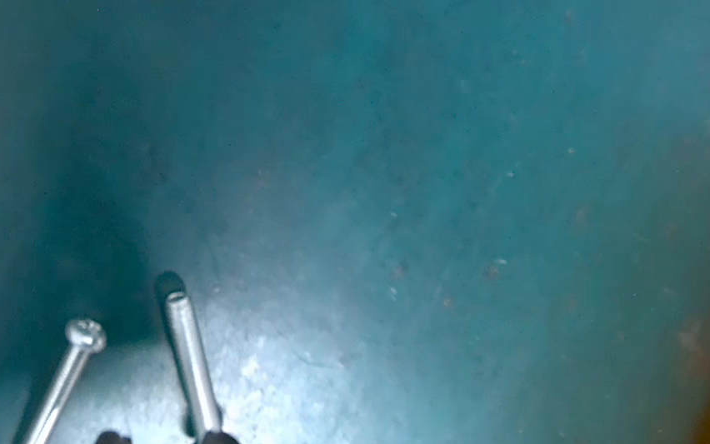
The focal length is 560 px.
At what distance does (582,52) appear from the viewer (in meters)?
0.136

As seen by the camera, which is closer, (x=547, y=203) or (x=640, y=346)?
(x=547, y=203)

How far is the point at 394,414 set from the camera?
138 mm

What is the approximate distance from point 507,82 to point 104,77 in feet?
0.272

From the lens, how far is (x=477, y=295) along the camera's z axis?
0.140 meters

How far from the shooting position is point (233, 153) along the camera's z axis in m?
0.106

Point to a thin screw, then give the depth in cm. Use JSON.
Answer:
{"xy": [192, 360], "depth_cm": 11.1}

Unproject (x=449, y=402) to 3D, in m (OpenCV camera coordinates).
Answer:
(0.018, 0.037, 0.144)

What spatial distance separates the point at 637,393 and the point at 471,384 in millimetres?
45

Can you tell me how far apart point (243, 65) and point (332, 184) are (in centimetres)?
2.9

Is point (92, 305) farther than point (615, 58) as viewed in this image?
No

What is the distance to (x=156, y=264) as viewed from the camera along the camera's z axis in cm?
10.5

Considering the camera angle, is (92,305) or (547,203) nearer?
(92,305)

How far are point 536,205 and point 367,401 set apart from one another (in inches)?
2.13

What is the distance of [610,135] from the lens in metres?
0.145

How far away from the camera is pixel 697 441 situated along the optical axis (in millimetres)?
180

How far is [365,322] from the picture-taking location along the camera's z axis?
129 mm

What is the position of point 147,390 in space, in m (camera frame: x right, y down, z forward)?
(-0.041, 0.032, 0.110)
